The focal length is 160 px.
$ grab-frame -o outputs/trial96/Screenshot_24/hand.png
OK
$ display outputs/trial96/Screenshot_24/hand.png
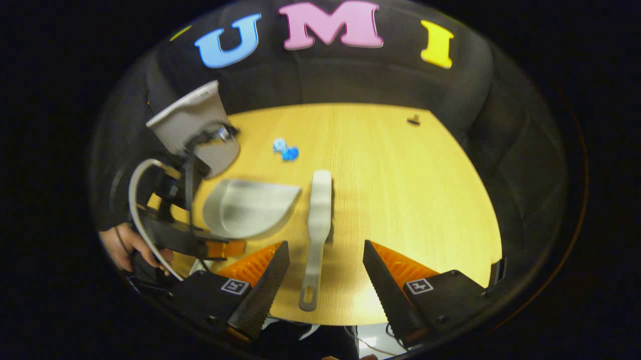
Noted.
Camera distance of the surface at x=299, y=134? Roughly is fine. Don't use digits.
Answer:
Forty-five centimetres.
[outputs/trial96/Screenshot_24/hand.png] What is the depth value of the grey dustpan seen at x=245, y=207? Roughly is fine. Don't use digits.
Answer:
Twenty-nine centimetres.
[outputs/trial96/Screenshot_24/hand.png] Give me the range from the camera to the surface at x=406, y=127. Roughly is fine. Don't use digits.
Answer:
Forty-four centimetres.
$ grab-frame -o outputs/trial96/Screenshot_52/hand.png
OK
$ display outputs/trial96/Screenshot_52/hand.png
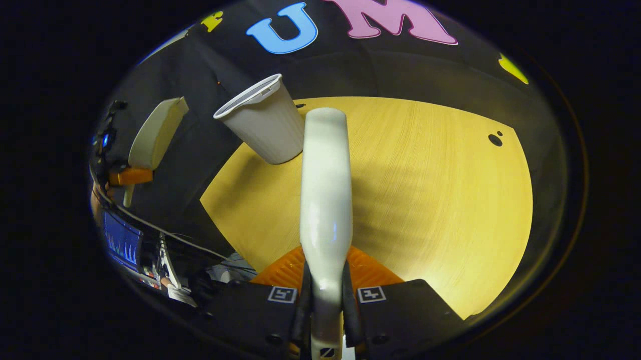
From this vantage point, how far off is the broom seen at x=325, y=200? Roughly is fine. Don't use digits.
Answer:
Eleven centimetres.
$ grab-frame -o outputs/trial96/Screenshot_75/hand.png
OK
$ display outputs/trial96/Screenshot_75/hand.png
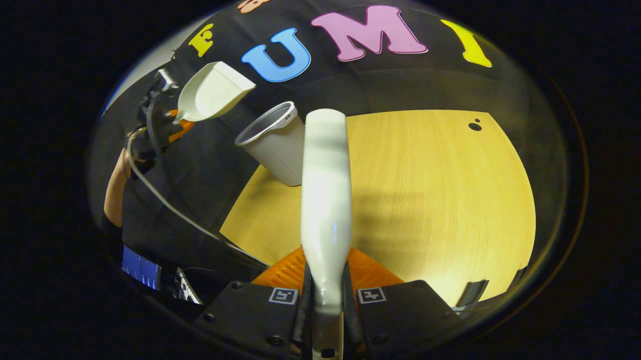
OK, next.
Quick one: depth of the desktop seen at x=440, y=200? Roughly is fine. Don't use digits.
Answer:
Thirty centimetres.
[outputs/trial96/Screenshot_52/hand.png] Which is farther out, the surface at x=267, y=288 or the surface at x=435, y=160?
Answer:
The surface at x=435, y=160.
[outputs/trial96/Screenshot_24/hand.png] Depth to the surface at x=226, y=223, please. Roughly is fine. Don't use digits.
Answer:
Twenty-seven centimetres.
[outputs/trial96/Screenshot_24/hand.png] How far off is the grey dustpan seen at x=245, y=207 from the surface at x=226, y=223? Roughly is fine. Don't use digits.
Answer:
Five centimetres.
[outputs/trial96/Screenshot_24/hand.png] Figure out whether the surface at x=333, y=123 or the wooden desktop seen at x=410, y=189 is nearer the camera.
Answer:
The wooden desktop seen at x=410, y=189.
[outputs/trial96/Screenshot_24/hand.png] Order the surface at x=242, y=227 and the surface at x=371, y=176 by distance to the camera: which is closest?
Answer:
The surface at x=242, y=227.
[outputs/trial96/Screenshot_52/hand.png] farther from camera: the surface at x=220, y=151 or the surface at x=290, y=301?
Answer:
The surface at x=220, y=151.
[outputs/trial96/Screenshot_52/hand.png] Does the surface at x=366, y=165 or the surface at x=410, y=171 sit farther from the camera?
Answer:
The surface at x=366, y=165.
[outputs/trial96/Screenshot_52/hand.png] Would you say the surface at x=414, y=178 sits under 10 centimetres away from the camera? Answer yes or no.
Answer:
No.
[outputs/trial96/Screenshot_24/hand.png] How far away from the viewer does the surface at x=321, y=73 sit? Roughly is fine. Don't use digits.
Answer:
Forty-four centimetres.
